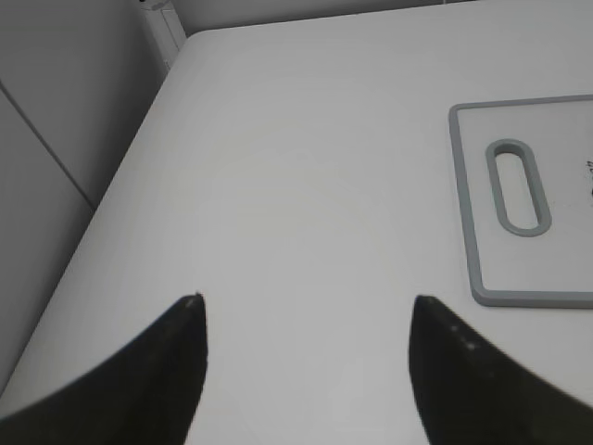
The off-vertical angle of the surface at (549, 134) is 90°.
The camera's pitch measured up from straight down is 39°.
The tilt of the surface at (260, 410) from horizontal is 0°.
